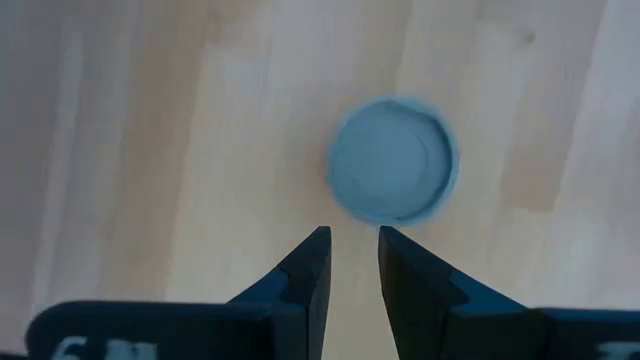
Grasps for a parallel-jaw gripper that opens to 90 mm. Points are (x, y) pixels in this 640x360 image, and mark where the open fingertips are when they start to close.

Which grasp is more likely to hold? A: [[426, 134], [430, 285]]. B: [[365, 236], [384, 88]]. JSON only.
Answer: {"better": "B", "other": "finger_hits_object"}

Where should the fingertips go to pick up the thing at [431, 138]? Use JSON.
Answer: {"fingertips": [[378, 233], [383, 91]]}

